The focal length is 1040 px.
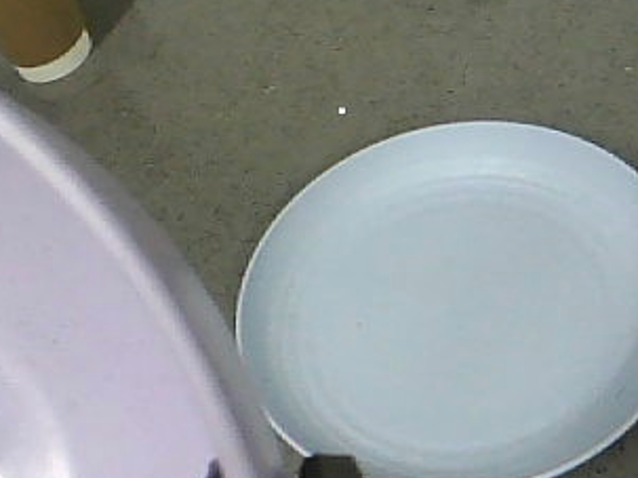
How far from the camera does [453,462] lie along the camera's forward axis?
0.473 meters

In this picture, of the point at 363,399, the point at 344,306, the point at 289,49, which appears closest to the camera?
the point at 363,399

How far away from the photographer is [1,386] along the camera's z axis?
146 mm

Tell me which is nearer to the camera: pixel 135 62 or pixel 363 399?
pixel 363 399

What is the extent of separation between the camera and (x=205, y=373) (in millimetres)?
100

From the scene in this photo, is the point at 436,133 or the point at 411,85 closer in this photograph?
the point at 436,133

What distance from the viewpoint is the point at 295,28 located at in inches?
28.22

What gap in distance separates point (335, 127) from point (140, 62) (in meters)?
0.176

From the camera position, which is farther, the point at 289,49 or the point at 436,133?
the point at 289,49

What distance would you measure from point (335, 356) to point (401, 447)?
63 mm

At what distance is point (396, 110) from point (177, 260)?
0.538 m

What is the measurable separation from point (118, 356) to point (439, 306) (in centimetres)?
40.8

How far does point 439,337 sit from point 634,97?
0.626 feet

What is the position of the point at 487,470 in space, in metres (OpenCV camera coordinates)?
(0.076, 0.104, 0.463)

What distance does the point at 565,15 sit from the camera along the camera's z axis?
654mm

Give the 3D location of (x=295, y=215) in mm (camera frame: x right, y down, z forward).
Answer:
(-12, -12, 569)

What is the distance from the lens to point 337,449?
0.486 m

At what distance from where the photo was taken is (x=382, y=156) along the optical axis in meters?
0.580

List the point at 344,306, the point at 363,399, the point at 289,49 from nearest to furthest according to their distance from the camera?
the point at 363,399
the point at 344,306
the point at 289,49

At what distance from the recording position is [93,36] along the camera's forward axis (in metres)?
0.771

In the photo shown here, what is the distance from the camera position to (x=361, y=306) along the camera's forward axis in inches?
21.38

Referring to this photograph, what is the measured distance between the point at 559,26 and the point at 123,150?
0.287 m

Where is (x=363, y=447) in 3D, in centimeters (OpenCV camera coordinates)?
(2.2, 10.0, 48.9)
